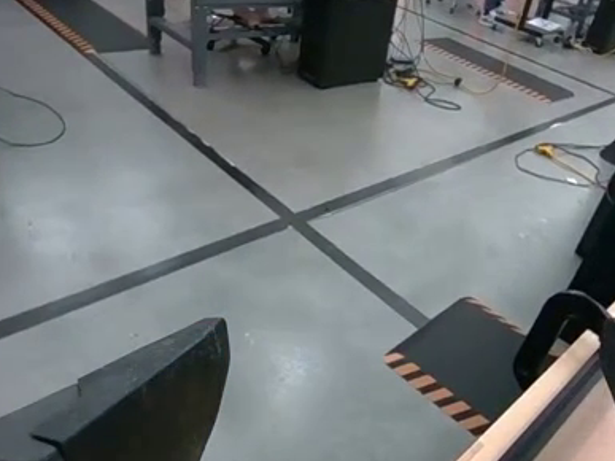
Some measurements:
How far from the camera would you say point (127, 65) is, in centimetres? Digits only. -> 339.7
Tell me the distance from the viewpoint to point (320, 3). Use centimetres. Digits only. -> 330.7
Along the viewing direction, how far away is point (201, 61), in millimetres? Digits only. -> 3258
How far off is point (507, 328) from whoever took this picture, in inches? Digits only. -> 69.1
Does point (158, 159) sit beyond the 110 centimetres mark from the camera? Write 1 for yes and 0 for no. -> 1
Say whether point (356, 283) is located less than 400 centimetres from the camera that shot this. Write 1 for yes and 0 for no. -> 1
